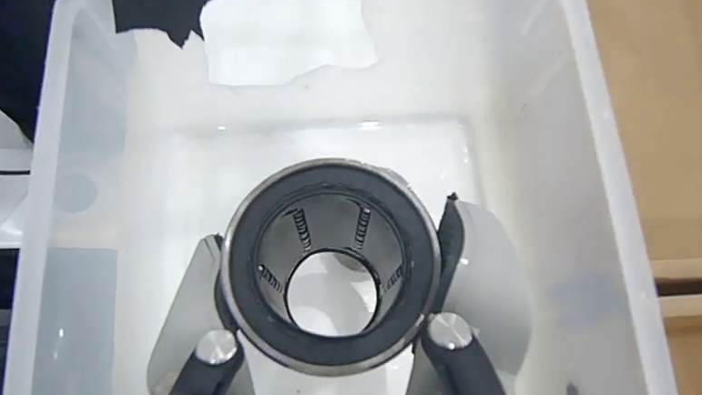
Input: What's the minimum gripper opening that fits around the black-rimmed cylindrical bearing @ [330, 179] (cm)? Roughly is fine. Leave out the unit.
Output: 5
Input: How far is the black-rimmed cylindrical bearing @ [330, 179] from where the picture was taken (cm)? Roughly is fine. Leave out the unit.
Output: 11
